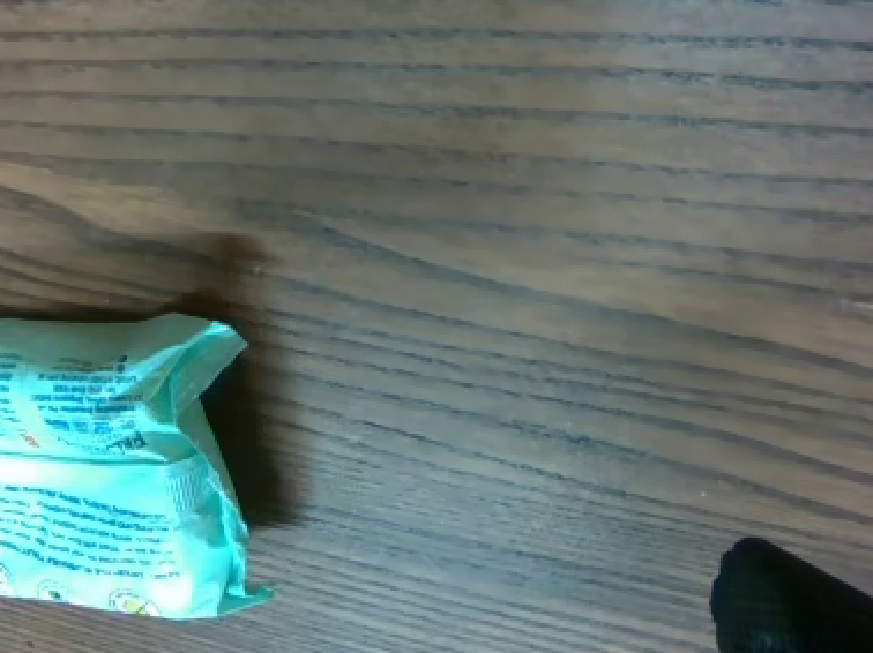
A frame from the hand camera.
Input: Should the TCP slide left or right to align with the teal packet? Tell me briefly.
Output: For the teal packet, it's left.
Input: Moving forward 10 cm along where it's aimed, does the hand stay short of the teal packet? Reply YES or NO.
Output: NO
